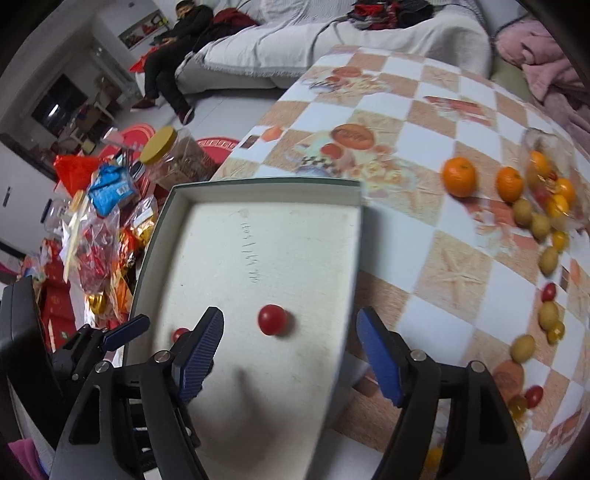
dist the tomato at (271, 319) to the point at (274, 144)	203 millimetres
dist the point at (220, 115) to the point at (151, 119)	1284 millimetres
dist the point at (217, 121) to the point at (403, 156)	1465 millimetres
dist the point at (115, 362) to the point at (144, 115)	3051 millimetres
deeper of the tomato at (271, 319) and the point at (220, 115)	the point at (220, 115)
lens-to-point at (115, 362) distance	221 millimetres
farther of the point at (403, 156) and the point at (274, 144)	the point at (274, 144)
